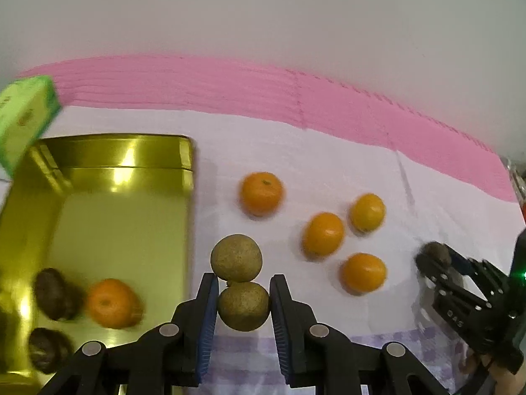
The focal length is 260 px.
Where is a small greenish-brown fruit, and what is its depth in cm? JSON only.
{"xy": [242, 301], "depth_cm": 10.4}
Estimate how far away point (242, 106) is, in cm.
31.0
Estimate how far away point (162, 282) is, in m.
0.193
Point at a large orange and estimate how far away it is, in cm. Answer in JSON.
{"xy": [261, 190], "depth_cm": 21.5}
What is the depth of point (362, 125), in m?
0.335
